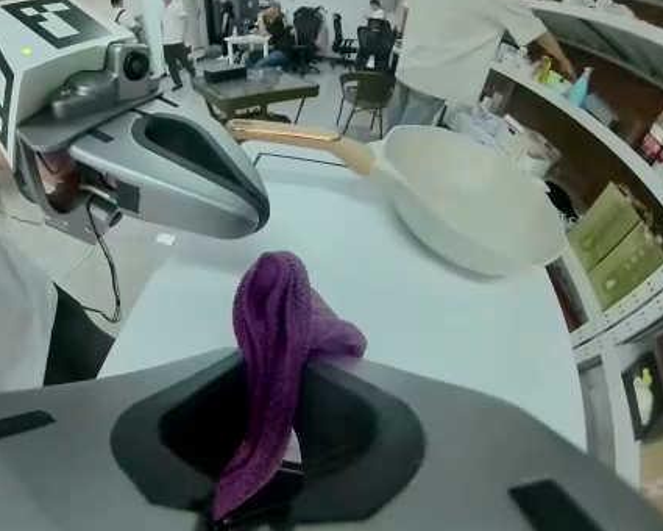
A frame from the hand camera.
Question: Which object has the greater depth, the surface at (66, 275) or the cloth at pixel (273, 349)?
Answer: the surface at (66, 275)

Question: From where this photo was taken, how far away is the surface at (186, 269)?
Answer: 25.2 centimetres

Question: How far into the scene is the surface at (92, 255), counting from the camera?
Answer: 99.8 centimetres

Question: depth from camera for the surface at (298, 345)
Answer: 9.5 centimetres

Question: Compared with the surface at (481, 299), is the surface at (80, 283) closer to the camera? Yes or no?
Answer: no

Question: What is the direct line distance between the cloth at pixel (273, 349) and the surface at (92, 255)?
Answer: 169.1 centimetres

